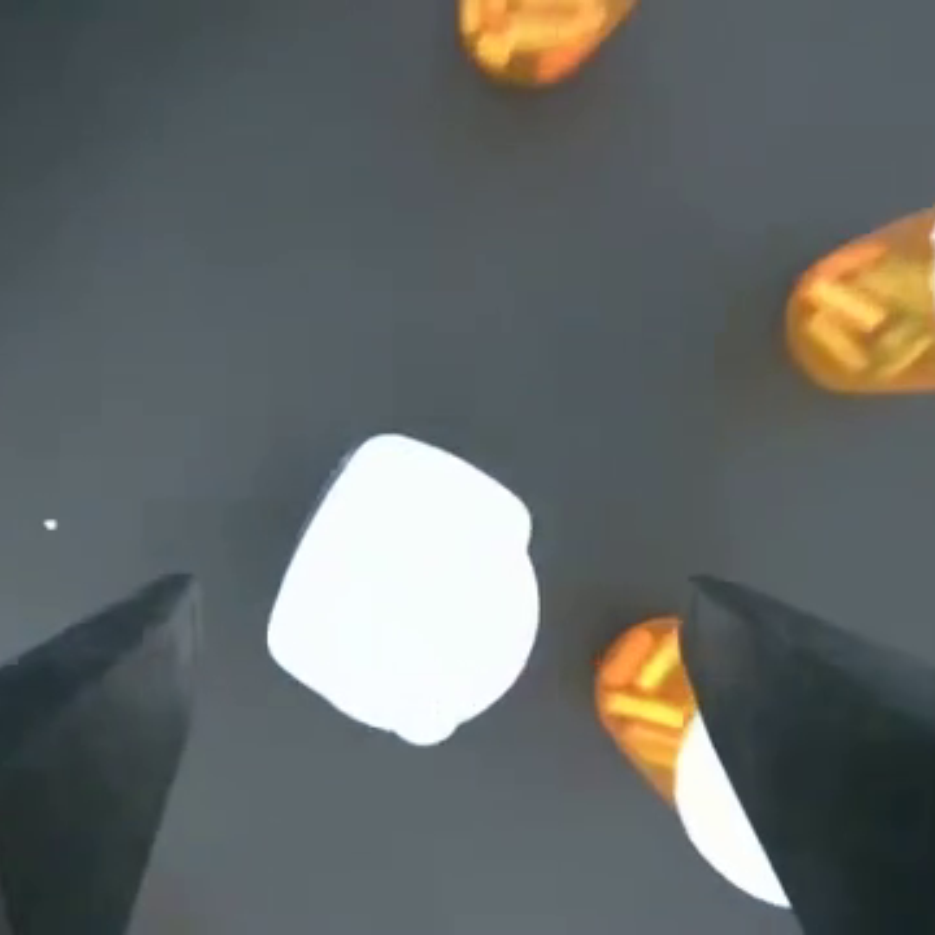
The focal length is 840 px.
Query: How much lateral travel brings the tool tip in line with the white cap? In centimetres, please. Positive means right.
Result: -0.3
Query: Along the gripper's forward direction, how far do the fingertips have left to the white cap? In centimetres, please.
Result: 1.1
